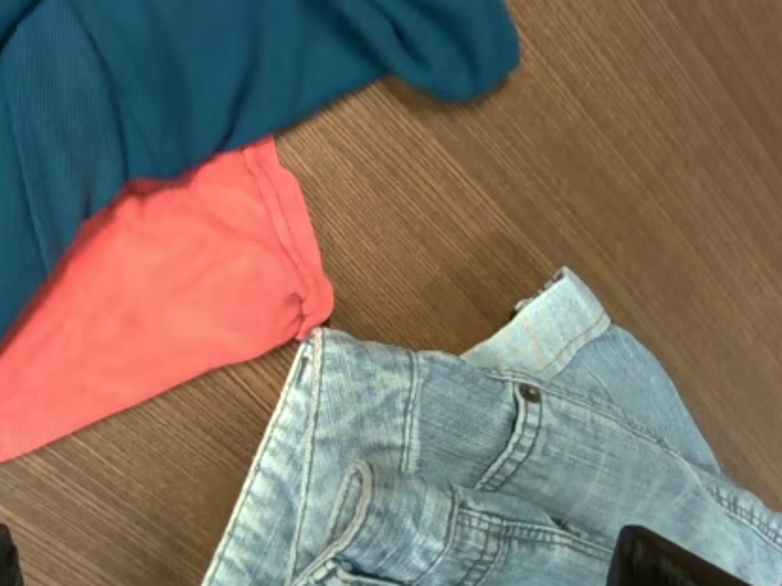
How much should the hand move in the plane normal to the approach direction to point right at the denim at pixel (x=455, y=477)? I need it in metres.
right 0.052 and down 0.077

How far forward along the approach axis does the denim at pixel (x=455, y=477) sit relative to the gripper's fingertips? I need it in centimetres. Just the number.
11.5

